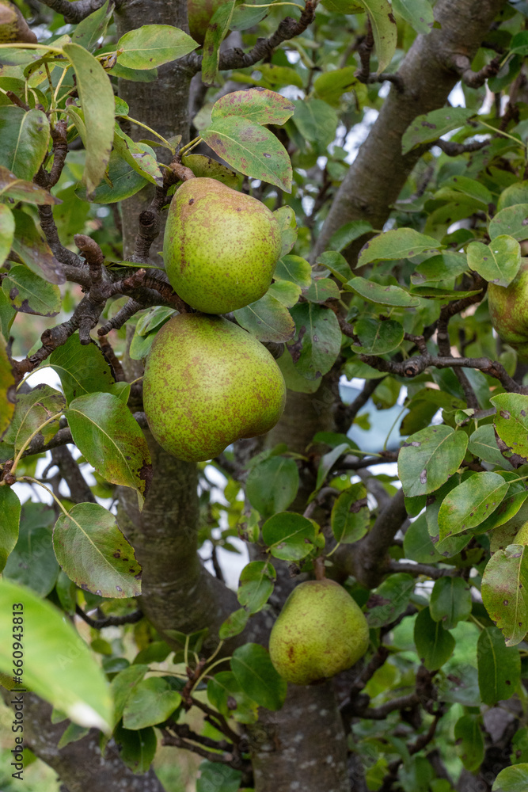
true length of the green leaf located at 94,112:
7 cm
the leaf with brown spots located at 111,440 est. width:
3 cm
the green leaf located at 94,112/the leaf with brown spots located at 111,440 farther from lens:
the leaf with brown spots
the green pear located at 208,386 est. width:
8 cm
